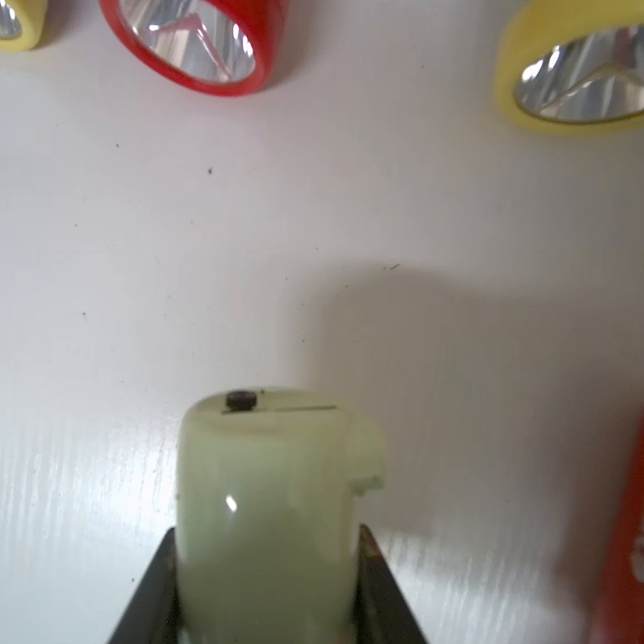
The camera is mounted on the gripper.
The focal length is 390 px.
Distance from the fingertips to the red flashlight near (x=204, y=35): 0.131 m.
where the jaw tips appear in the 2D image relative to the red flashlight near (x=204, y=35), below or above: Below.
